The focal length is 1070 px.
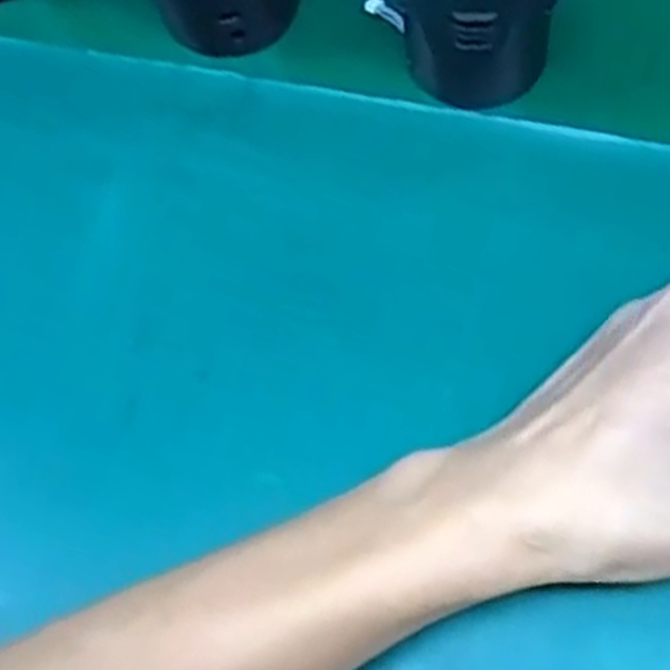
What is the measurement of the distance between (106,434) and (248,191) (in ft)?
0.333

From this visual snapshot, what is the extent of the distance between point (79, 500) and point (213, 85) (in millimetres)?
160

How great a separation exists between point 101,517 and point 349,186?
0.149 m

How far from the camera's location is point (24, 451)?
38.3 centimetres

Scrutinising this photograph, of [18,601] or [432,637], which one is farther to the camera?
[18,601]

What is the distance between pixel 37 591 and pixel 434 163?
0.208 m

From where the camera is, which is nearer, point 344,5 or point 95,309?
point 95,309

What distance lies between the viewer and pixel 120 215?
413 millimetres

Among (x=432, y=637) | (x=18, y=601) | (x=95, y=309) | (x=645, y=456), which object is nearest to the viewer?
(x=645, y=456)

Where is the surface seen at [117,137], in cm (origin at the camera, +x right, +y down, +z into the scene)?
(-8.0, -7.3, 42.2)

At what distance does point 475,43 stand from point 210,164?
0.107m

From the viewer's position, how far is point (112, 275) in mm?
405

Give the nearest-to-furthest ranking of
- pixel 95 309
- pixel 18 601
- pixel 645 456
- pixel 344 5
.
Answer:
1. pixel 645 456
2. pixel 18 601
3. pixel 95 309
4. pixel 344 5

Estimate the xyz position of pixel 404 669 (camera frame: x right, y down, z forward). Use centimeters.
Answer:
(2.2, 10.5, 32.9)

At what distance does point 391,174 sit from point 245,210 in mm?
56

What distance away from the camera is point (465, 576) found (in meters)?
0.292

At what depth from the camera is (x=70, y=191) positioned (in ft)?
1.378

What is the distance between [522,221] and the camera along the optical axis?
15.80 inches

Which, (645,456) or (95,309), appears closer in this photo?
(645,456)

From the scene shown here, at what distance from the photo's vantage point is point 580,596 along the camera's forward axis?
0.322 meters

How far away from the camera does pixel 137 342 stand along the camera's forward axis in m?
0.393

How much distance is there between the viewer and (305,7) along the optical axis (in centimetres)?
45.5

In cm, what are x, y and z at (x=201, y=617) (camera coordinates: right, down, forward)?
(-3.6, 7.7, 29.2)
